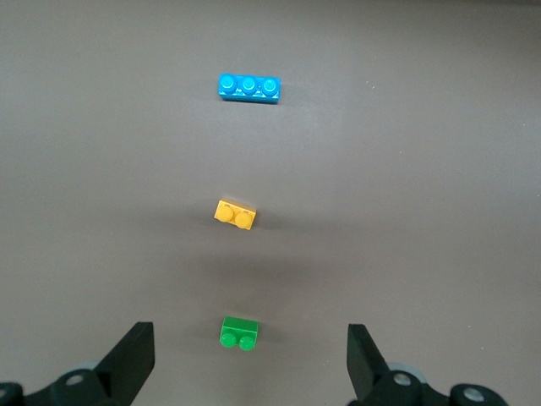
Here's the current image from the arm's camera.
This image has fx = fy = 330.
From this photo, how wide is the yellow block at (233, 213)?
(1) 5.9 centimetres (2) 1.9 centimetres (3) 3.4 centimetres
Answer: 3
